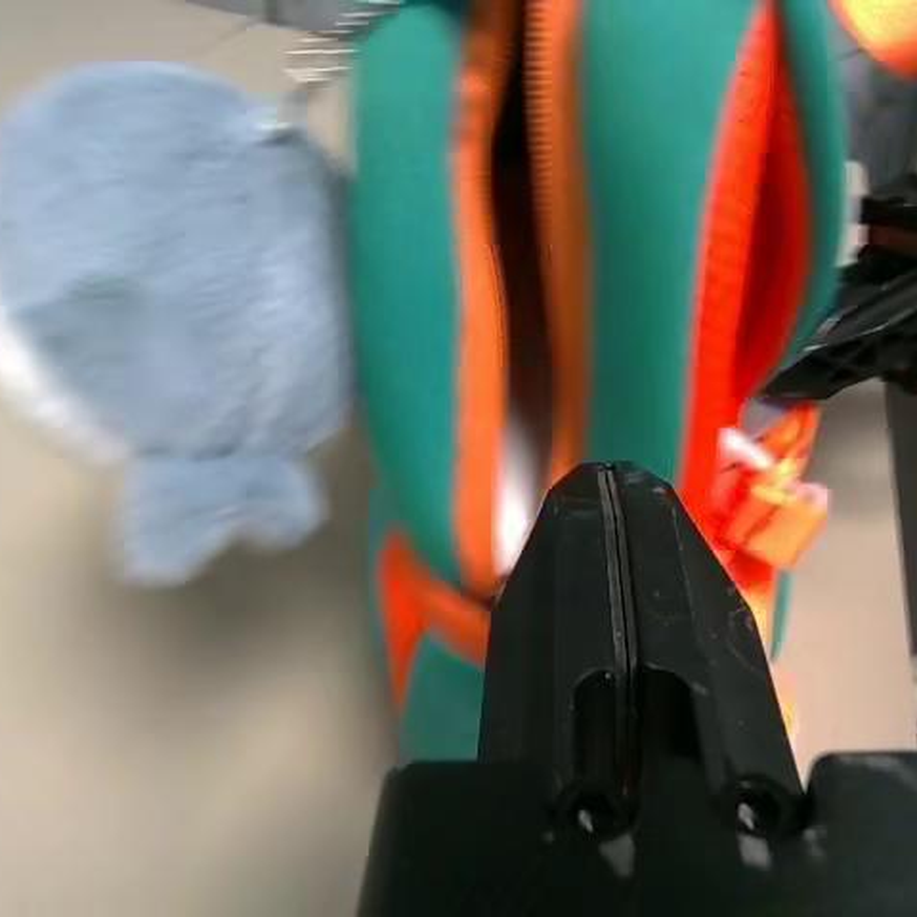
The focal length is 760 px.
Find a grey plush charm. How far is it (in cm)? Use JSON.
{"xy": [155, 266], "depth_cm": 14.6}
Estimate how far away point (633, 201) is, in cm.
14.3
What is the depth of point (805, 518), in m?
0.223
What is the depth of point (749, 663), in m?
0.077
